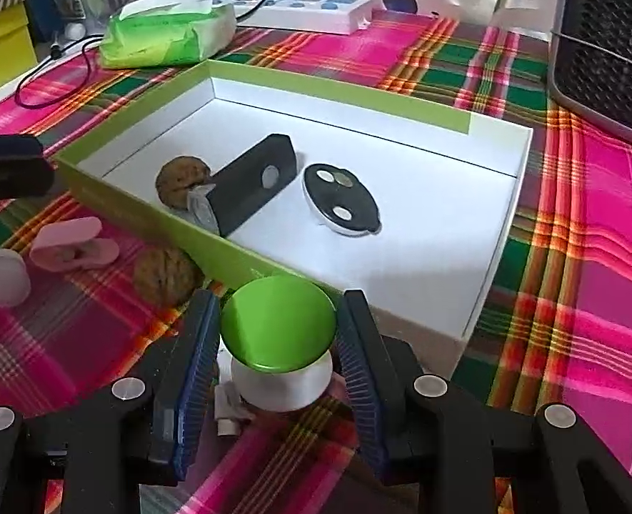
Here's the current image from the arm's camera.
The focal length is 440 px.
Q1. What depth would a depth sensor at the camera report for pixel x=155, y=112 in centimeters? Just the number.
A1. 28.3

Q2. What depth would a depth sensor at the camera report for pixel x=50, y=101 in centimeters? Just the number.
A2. 36.4

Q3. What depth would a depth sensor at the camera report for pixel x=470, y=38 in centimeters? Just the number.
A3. 42.1

